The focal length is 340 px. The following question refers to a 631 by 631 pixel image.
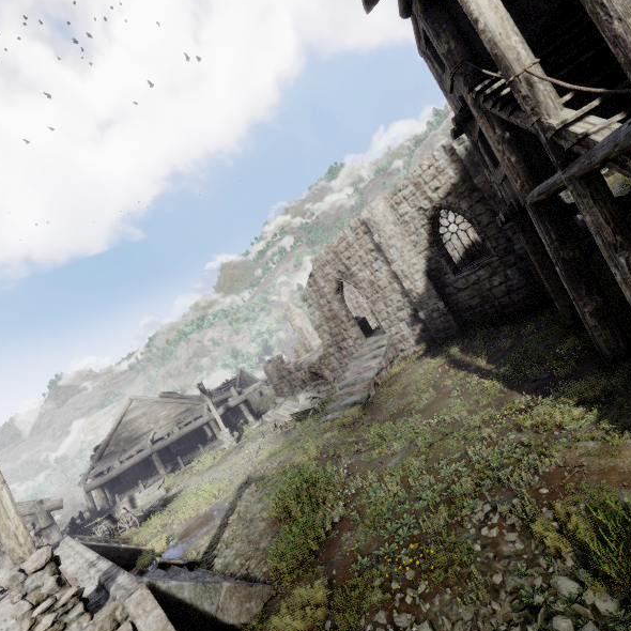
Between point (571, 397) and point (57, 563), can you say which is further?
point (571, 397)

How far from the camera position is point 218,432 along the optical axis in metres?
24.7

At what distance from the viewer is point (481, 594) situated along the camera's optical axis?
381 centimetres

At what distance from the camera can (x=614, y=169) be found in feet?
13.2

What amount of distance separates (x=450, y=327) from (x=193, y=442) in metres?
21.0

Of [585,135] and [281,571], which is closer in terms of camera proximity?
[585,135]

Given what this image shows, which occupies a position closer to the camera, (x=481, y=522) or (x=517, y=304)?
(x=481, y=522)

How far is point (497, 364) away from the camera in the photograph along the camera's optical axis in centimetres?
1117

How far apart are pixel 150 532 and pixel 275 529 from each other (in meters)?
8.30

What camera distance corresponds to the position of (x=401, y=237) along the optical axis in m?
15.8

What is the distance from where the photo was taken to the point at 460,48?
7.32m

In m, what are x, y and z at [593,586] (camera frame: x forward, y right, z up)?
(3.26, 2.65, -2.58)

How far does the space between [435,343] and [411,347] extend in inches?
75.5

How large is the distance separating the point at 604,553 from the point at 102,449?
2948 centimetres

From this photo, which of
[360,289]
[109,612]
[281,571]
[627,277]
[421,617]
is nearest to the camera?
[421,617]

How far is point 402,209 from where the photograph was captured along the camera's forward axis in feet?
51.5

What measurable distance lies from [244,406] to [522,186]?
895 inches

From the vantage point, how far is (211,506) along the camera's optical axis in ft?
41.9

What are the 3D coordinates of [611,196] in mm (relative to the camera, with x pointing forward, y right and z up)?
(5027, 4403, 1775)

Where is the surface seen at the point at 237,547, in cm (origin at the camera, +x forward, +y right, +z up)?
(840, -188, -563)

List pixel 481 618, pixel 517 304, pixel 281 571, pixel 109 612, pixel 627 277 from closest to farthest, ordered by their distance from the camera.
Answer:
pixel 481 618 < pixel 109 612 < pixel 627 277 < pixel 281 571 < pixel 517 304

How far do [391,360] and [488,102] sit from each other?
12681mm

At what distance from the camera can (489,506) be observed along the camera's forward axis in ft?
16.7
